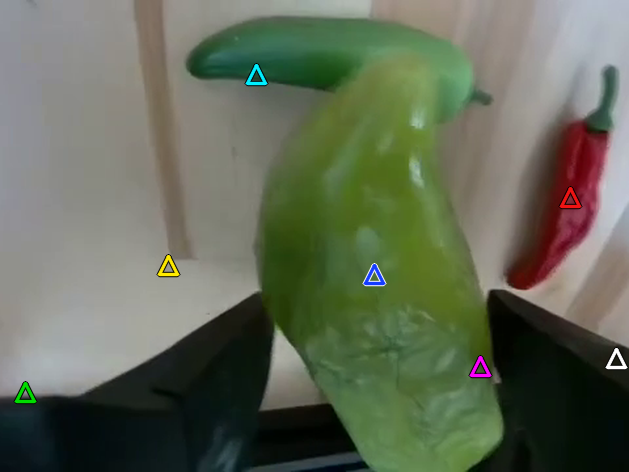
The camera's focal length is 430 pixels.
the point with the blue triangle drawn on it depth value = 6.9cm.
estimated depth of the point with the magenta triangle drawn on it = 8.8cm.
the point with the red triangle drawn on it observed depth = 10.4cm.
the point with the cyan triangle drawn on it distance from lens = 7.9cm.
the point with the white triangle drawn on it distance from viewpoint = 6.6cm.
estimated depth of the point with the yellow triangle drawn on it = 11.1cm.
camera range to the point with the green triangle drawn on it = 13.1cm.
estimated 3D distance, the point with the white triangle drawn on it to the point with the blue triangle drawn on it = 4.2cm.
